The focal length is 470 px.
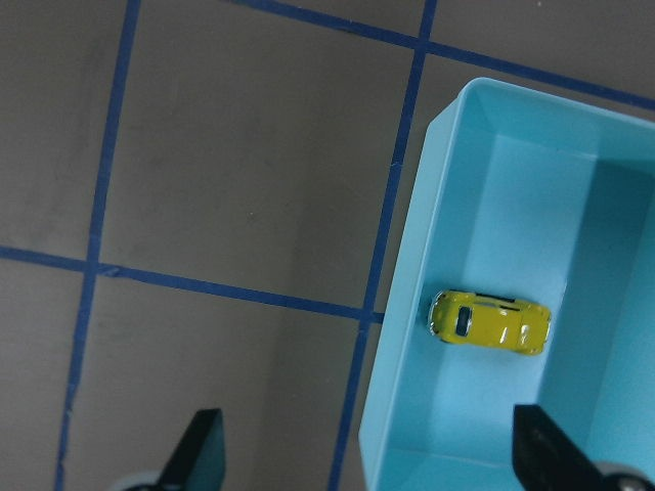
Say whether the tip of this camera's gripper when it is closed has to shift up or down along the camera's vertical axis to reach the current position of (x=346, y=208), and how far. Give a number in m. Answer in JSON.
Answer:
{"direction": "up", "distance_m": 0.090}

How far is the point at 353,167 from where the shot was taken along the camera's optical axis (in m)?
0.405

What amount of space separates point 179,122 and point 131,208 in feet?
0.269

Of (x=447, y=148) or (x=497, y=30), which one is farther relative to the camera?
(x=497, y=30)

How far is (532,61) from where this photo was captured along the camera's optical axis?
0.409m

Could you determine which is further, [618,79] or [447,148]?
[618,79]

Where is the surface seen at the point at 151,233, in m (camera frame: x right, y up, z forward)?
(-0.153, 0.007, 0.398)

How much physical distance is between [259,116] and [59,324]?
9.63 inches

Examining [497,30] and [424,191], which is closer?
[424,191]

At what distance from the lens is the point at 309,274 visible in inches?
16.27

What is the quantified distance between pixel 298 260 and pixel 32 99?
0.821ft

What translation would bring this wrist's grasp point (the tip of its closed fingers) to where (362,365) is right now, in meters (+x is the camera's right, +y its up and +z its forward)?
(0.015, -0.051, 0.266)

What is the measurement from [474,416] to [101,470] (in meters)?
0.338

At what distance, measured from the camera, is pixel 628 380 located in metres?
0.420

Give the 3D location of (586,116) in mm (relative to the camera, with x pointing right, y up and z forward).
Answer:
(173, 87, 323)

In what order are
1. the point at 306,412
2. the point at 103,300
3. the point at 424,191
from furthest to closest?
1. the point at 306,412
2. the point at 103,300
3. the point at 424,191

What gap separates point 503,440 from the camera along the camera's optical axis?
0.440 meters

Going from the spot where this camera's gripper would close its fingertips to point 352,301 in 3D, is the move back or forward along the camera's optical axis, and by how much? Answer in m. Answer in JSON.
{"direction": "forward", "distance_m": 0.259}

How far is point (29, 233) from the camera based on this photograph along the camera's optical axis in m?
0.389

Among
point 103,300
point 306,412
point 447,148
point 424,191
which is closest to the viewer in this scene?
point 447,148

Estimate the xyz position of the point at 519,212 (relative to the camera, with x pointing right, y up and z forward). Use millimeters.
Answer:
(165, 27, 421)

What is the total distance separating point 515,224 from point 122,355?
363 millimetres

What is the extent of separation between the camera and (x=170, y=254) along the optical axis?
40.1 centimetres

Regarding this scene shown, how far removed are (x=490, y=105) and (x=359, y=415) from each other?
0.941ft

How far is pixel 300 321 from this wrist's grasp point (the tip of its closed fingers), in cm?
26.1

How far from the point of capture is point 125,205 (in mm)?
393

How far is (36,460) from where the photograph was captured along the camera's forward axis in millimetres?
412
